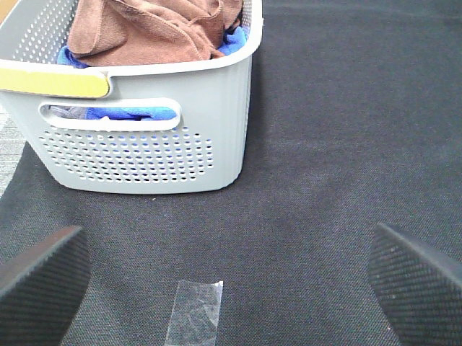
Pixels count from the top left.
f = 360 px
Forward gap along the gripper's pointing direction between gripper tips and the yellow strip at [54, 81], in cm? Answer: 18.2 cm
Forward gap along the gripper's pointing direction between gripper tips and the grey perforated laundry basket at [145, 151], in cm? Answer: 23.5 cm
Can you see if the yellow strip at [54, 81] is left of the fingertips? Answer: yes
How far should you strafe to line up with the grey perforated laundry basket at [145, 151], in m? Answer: 0.081 m left
